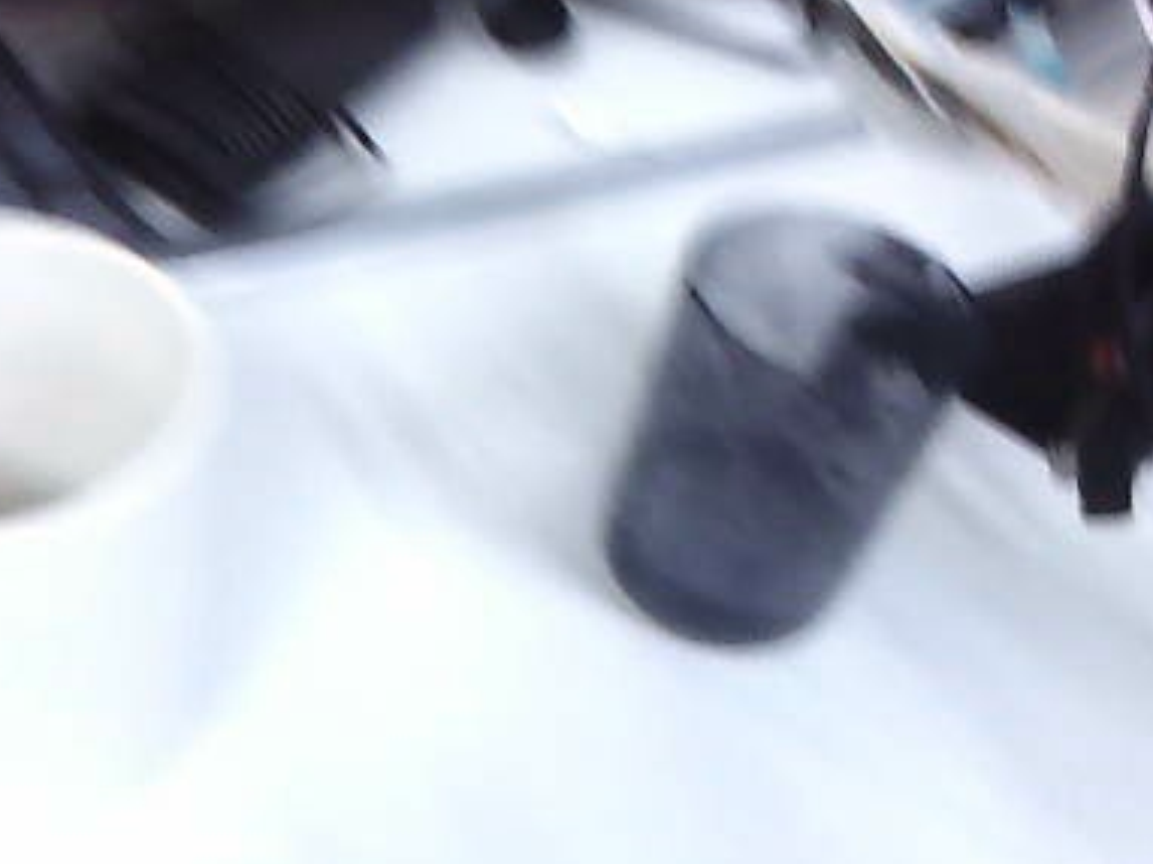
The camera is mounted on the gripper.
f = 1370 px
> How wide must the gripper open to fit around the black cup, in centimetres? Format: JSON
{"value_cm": 7}
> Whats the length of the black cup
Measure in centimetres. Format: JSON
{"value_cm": 12}
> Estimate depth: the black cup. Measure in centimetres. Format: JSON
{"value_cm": 36}
